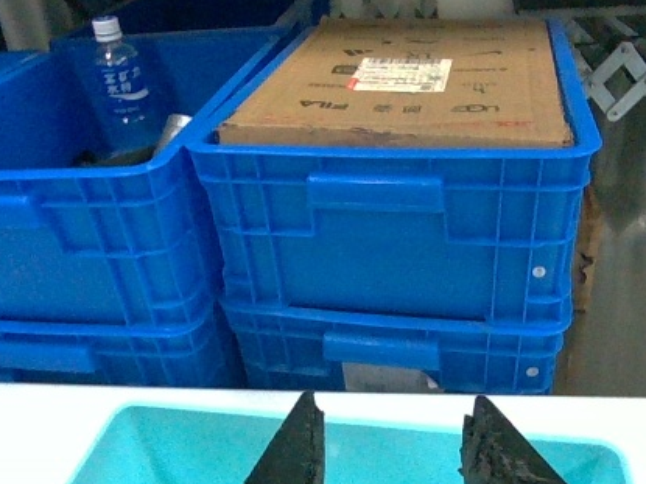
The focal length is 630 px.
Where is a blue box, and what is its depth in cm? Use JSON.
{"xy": [438, 234], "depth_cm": 49.6}
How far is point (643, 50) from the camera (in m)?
1.243
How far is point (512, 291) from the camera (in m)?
0.513
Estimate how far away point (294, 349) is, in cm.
59.3
